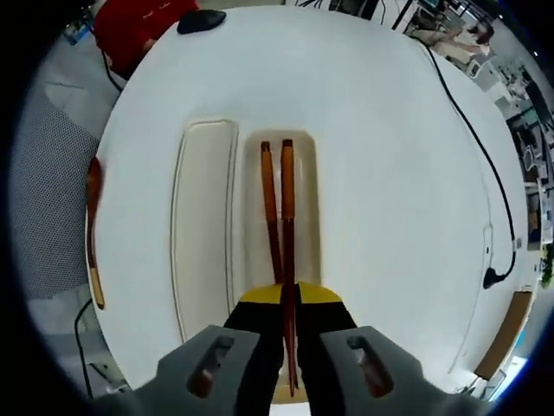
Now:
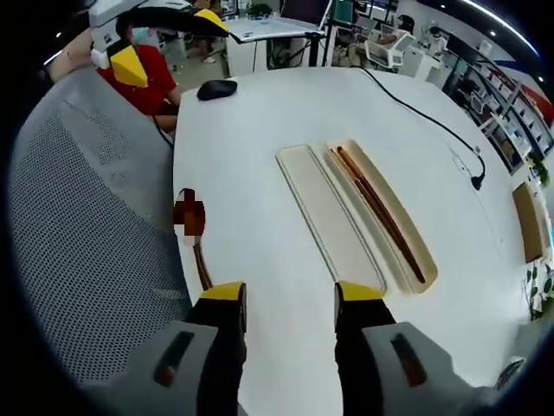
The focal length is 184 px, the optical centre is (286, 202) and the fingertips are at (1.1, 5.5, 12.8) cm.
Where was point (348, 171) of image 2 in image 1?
[270, 190]
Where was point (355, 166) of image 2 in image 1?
[290, 190]
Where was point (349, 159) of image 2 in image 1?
[289, 172]
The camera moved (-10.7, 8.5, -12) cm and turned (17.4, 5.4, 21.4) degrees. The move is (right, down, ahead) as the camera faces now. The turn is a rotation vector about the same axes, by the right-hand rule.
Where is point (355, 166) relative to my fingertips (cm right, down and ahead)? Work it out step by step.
Match in image 1: (290, 190)
Lens distortion: small
Corrected for the turn = (290, 190) rotated by (-17.4, -5.4, -21.4) degrees = (279, 248)
Shift in y = 248 - 166 = 82 px
Pixels from centre = 248 - 202 = 46 px
Depth = (focal length · move down - pixels from centre · move ahead) / shift = (184 · 8.5 - 46 · (-12)) / 82 = (1564 - (-552)) / 82 = 2116 / 82 = 25.8 cm
Right of the camera ≈ 10.2 cm
Down from the camera ≈ -5.3 cm
Offset = (right, down, depth) - fingertips = (10.2, -5.3, 25.8) - (1.1, 5.5, 12.8) = (9.1, -10.8, 13.0) cm
Between the fingers? no
